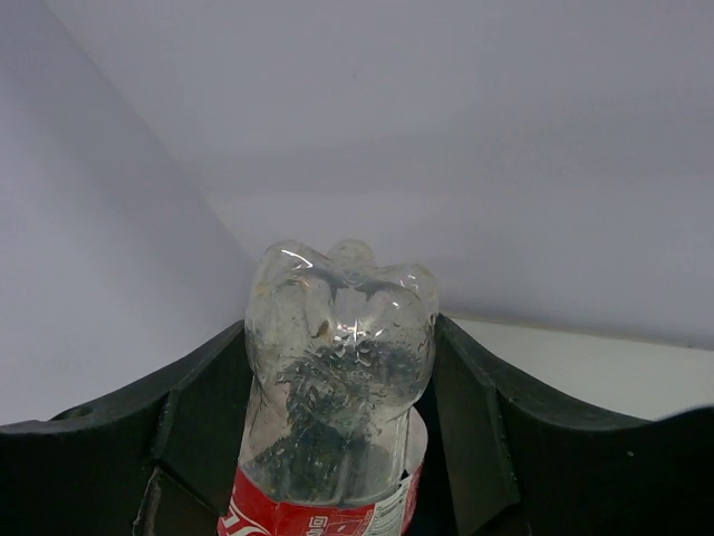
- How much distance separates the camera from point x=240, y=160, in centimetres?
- I'd say 59.1 cm.
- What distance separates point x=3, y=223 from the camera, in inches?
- Around 18.3 in.
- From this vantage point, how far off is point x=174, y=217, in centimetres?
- 63.0 cm.
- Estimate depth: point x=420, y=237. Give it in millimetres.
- That's 551 mm.
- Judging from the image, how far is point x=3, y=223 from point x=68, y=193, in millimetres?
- Straight line: 73 mm.
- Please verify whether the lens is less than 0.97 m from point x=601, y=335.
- yes
